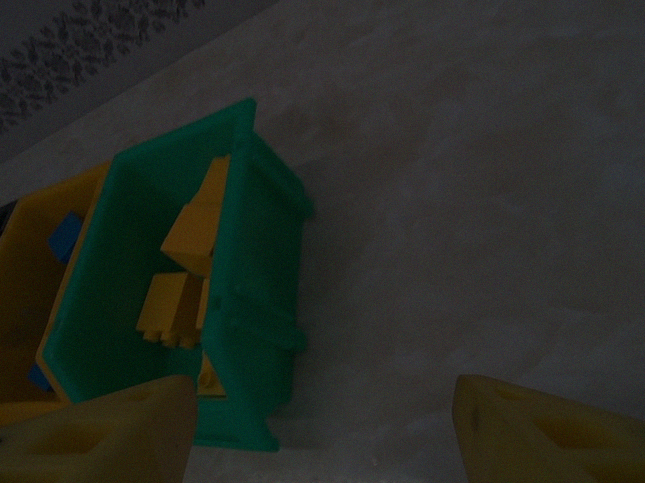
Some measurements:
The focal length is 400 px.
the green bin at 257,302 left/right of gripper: left
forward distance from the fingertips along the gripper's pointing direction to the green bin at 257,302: 8.8 cm
